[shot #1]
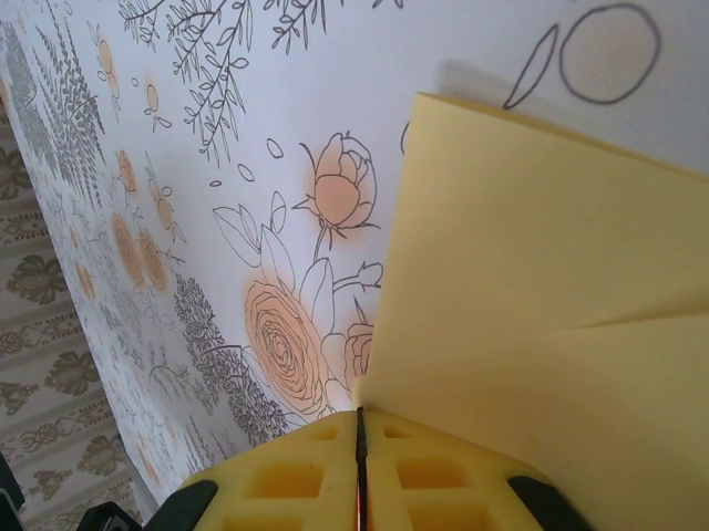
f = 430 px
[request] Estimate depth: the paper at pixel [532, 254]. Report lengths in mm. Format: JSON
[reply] {"result_mm": 54}
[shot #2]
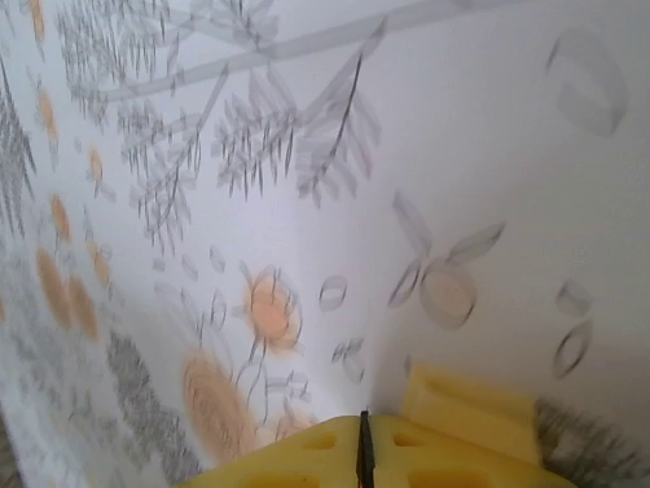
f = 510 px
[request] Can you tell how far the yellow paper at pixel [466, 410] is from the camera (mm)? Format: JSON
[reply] {"result_mm": 75}
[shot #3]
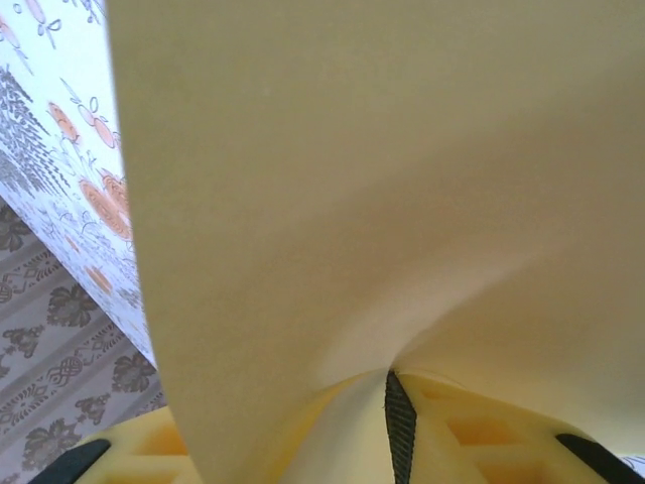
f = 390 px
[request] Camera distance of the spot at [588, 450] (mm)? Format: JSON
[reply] {"result_mm": 58}
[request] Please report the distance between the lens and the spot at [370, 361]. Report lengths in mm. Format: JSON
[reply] {"result_mm": 90}
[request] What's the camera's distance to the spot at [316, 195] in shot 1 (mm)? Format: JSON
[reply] {"result_mm": 86}
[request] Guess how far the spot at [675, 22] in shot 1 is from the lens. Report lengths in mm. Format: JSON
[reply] {"result_mm": 38}
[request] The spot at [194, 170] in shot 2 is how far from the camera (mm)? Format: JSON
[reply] {"result_mm": 119}
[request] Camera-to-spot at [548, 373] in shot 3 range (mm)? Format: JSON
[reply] {"result_mm": 84}
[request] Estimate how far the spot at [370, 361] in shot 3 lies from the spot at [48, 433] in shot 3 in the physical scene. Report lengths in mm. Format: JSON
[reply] {"result_mm": 656}
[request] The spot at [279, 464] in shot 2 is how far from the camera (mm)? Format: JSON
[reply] {"result_mm": 71}
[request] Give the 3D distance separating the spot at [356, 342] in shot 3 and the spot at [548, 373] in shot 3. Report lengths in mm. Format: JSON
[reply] {"result_mm": 42}
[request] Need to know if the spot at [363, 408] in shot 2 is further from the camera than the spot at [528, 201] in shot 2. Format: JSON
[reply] {"result": true}
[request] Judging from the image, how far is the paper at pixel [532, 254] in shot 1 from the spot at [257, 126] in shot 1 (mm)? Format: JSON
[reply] {"result_mm": 66}
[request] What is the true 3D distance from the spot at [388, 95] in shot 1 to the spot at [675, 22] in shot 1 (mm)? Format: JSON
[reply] {"result_mm": 36}
